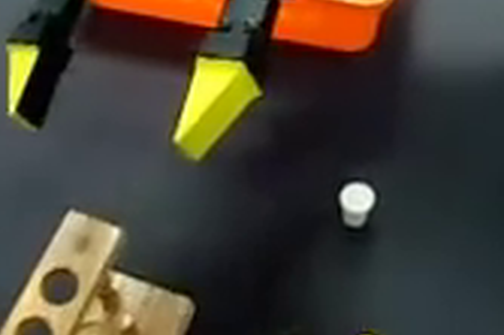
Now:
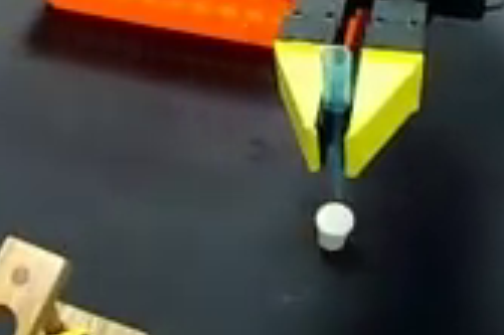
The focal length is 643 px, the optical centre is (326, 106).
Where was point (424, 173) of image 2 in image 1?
[439, 158]
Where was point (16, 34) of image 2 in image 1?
hidden
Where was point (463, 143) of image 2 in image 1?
[476, 131]
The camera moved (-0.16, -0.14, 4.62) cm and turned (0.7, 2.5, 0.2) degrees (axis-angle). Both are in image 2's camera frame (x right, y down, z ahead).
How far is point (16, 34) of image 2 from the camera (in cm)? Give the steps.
Match in image 1: hidden, so can't triangulate
Depth by eye ≈ 49.0 cm
